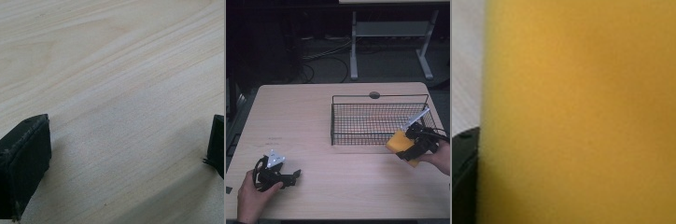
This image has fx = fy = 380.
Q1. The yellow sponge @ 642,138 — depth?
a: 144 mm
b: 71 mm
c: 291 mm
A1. b

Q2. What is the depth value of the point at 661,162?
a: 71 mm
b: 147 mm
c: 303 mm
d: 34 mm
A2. a

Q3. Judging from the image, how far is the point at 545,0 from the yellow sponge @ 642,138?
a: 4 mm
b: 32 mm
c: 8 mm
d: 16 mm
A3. b

